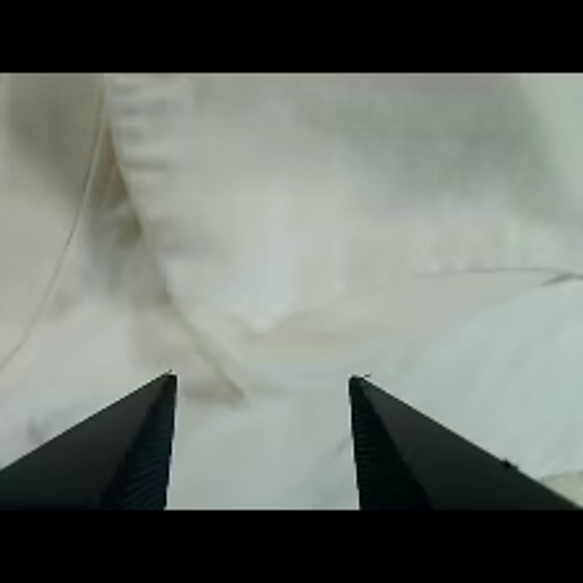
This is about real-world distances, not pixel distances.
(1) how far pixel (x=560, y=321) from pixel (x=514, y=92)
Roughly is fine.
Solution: ~14 cm
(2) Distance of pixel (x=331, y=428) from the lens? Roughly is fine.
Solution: ~27 cm
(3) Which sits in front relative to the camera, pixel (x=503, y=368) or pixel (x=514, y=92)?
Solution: pixel (x=514, y=92)
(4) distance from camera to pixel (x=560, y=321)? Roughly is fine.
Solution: ~32 cm
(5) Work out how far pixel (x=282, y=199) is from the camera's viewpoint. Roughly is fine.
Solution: ~21 cm
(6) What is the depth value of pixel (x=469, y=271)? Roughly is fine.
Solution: ~27 cm
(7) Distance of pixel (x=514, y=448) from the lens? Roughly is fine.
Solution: ~36 cm
